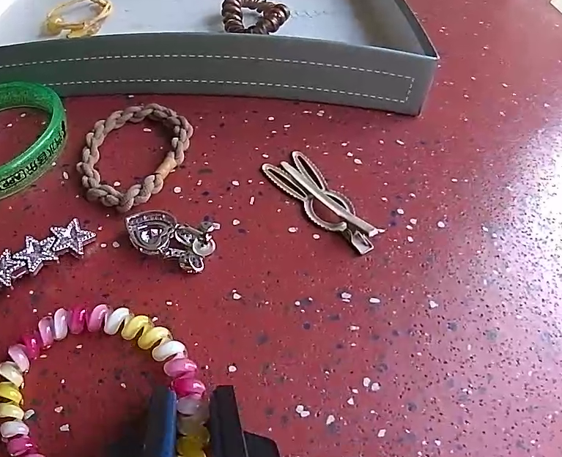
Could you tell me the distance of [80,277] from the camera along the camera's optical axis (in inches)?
5.70

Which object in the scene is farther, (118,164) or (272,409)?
(118,164)

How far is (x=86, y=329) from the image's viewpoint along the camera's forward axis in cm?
13.3

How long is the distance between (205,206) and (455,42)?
0.245 metres

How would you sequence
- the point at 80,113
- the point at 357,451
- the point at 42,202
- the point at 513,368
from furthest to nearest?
the point at 80,113 > the point at 42,202 > the point at 513,368 > the point at 357,451

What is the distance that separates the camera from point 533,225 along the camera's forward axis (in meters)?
0.191

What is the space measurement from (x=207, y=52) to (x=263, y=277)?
10.8 centimetres

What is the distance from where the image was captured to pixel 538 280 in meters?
0.171

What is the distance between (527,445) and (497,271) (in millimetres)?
70

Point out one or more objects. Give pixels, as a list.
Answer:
- coil bracelet (99, 397)

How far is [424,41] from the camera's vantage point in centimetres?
21.4

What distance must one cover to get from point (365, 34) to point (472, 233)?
0.157 meters

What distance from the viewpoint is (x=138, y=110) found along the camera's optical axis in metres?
0.195

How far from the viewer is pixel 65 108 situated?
20.2 centimetres

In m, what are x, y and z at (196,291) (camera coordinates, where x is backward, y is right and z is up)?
(-0.147, -0.028, -0.021)

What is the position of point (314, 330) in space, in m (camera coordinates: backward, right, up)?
(-0.144, 0.011, -0.033)

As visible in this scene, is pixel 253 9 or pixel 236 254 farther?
pixel 253 9

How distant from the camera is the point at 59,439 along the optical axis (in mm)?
110
